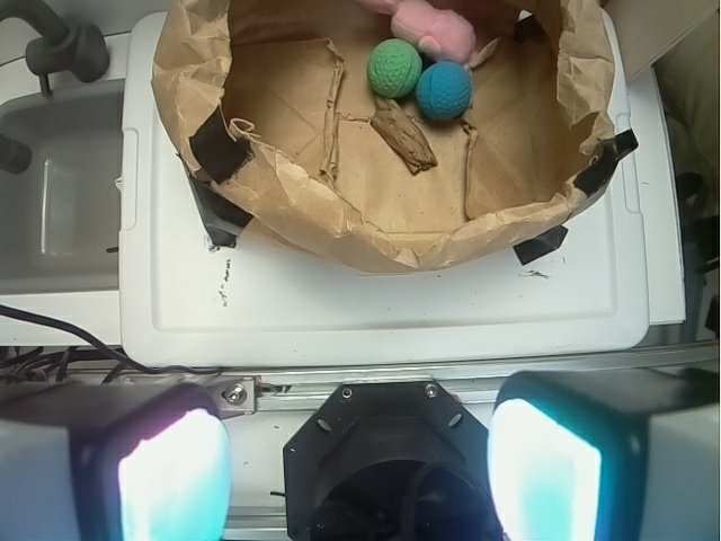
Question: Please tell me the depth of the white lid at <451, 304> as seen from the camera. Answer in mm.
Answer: 277 mm.

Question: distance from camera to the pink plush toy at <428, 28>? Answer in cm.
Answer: 25 cm.

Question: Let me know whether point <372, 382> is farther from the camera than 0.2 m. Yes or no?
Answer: Yes.

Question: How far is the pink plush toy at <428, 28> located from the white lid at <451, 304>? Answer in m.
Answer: 0.20 m.

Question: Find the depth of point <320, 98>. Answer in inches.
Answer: 11 in.

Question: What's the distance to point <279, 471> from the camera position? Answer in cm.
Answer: 28 cm.

